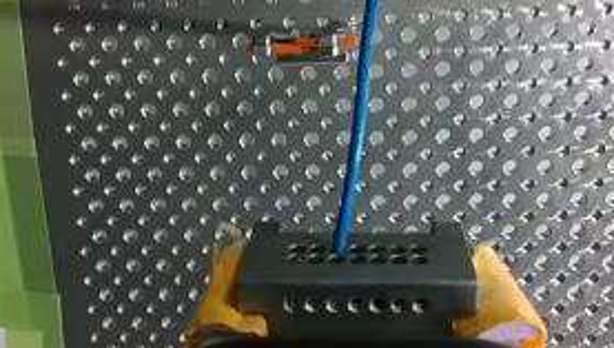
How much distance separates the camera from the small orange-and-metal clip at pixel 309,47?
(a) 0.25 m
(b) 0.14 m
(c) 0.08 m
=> (a)
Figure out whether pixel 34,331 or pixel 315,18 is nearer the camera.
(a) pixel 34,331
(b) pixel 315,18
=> (b)
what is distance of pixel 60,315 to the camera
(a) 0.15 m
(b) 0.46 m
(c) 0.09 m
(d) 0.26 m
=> (b)
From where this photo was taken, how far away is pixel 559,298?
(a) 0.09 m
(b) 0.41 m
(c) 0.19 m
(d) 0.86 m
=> (b)
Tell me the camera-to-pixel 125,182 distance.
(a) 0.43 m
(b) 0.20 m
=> (a)
